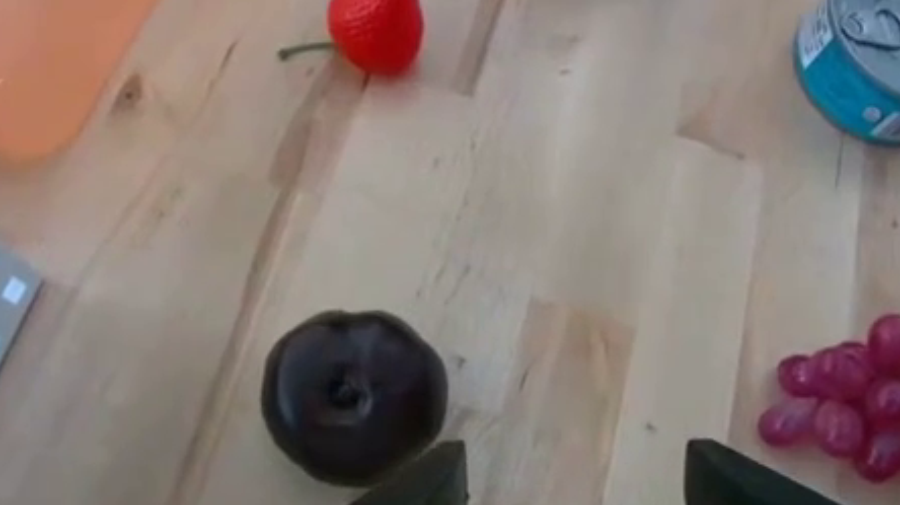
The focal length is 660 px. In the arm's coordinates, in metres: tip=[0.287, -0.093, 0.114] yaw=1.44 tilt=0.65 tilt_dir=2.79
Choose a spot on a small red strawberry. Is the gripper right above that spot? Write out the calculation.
Small red strawberry: pixel (376, 21)
Spot straight below the gripper: (491, 503)
Offset right in the image ≈ -0.050 m
Offset up in the image ≈ 0.175 m
Image right, in the arm's axes = (cos(yaw), sin(yaw)) = (cos(1.44), sin(1.44)) = (0.130, 0.991)
Image up, in the arm's axes = (-sin(yaw), cos(yaw)) = (-0.991, 0.130)
Move = offset right × image right + offset up × image up = -0.050 × (0.130, 0.991) + 0.175 × (-0.991, 0.130) = (-0.180, -0.027) m
Target = tip + move = (0.287, -0.093) + (-0.180, -0.027) = (0.107, -0.120) m
Distance to move = √((-0.180)² + (-0.027)²) = 0.182 m
Lined up (within 0.02 m)? 0.182 ≥ 0.02, so no
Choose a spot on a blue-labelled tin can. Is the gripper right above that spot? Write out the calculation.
Blue-labelled tin can: pixel (898, 51)
Spot straight below the gripper: (491, 503)
Offset right in the image ≈ 0.171 m
Offset up in the image ≈ 0.190 m
Image right, in the arm's axes = (cos(yaw), sin(yaw)) = (cos(1.44), sin(1.44)) = (0.130, 0.991)
Image up, in the arm's axes = (-sin(yaw), cos(yaw)) = (-0.991, 0.130)
Move = offset right × image right + offset up × image up = 0.171 × (0.130, 0.991) + 0.190 × (-0.991, 0.130) = (-0.166, 0.194) m
Target = tip + move = (0.287, -0.093) + (-0.166, 0.194) = (0.121, 0.101) m
Distance to move = √((-0.166)² + 0.194²) = 0.255 m
Lined up (within 0.02 m)? 0.255 ≥ 0.02, so no
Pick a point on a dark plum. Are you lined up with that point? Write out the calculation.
Dark plum: pixel (351, 396)
Spot straight below the gripper: (491, 503)
Offset right in the image ≈ -0.046 m
Offset up in the image ≈ 0.026 m
Image right, in the arm's axes = (cos(yaw), sin(yaw)) = (cos(1.44), sin(1.44)) = (0.130, 0.991)
Image up, in the arm's axes = (-sin(yaw), cos(yaw)) = (-0.991, 0.130)
Move = offset right × image right + offset up × image up = -0.046 × (0.130, 0.991) + 0.026 × (-0.991, 0.130) = (-0.032, -0.042) m
Target = tip + move = (0.287, -0.093) + (-0.032, -0.042) = (0.255, -0.135) m
Distance to move = √((-0.032)² + (-0.042)²) = 0.053 m
Lined up (within 0.02 m)? 0.053 ≥ 0.02, so no
